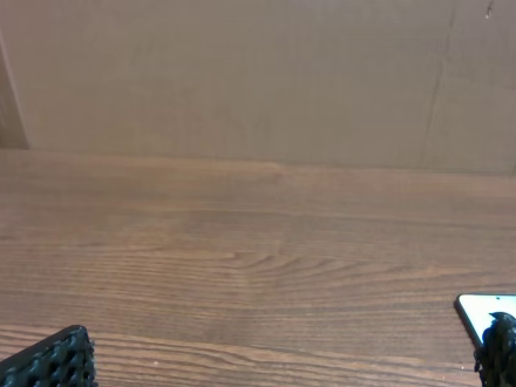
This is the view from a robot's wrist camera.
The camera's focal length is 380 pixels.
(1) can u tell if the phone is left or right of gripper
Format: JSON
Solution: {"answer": "right"}
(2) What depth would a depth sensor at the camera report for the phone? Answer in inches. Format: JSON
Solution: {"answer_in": 13.0}
